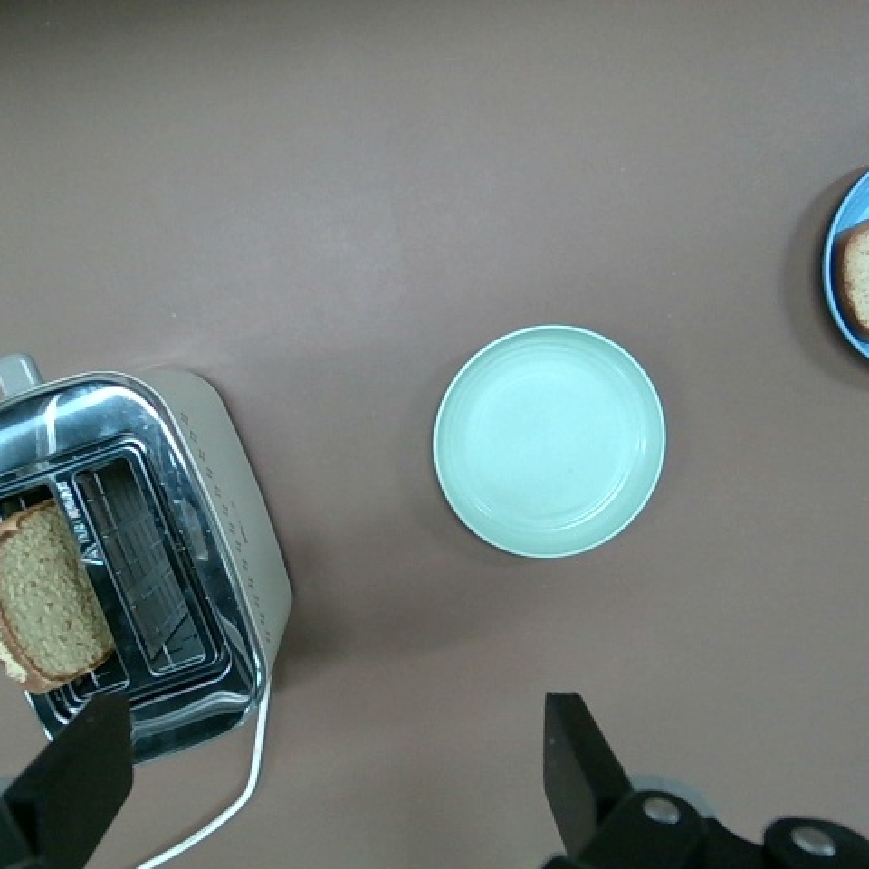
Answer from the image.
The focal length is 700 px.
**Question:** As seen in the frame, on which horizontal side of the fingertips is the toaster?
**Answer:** Left.

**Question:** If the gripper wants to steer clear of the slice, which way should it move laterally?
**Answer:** Right.

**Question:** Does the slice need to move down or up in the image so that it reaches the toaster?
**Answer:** Up.

